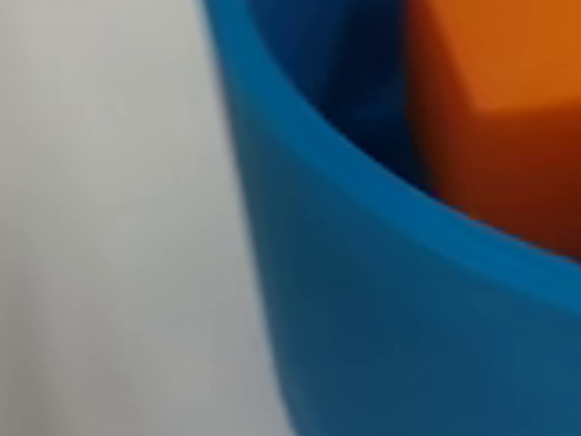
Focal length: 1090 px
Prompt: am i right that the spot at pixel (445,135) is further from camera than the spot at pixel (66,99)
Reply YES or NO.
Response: NO

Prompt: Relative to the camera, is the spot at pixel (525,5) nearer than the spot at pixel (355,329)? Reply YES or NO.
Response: NO

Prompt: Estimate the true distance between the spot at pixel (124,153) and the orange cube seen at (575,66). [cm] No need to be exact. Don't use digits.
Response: Thirteen centimetres

